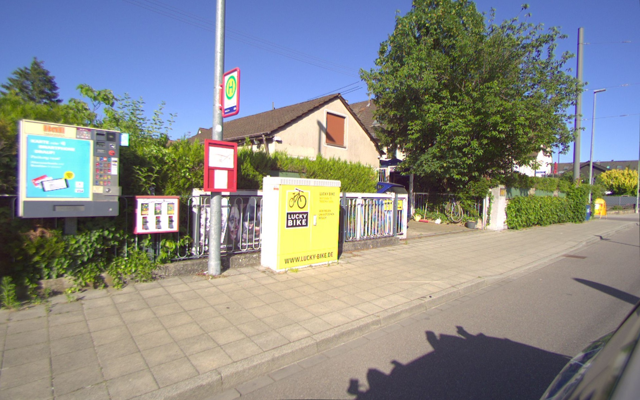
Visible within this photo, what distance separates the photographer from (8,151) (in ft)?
12.2

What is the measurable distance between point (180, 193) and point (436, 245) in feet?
20.8

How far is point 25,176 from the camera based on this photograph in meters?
3.56

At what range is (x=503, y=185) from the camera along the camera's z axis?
12.5m

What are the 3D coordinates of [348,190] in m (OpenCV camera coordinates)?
(0.77, -0.14, 7.75)

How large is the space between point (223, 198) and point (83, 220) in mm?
2046

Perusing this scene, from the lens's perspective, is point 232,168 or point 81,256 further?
point 232,168

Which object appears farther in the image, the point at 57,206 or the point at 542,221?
the point at 542,221

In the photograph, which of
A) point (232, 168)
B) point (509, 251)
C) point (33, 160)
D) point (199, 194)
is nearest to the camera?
point (33, 160)

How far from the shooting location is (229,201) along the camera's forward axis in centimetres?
577

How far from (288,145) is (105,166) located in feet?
28.4

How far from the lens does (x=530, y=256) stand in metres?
8.20

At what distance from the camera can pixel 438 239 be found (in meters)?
9.33

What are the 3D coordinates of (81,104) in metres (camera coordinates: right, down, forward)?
(-7.00, -2.65, 9.90)

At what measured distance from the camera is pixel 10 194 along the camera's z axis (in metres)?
3.78

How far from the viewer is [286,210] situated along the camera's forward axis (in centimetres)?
546

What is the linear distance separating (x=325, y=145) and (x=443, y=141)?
4.61 m

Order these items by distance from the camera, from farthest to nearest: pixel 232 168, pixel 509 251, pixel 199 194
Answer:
1. pixel 509 251
2. pixel 232 168
3. pixel 199 194

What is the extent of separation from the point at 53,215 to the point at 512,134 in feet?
42.6

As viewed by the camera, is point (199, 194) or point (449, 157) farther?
point (449, 157)

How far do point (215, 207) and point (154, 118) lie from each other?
164 centimetres

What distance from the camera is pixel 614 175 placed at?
58883mm

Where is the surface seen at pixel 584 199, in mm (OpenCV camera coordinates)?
(15168, 192, 18665)
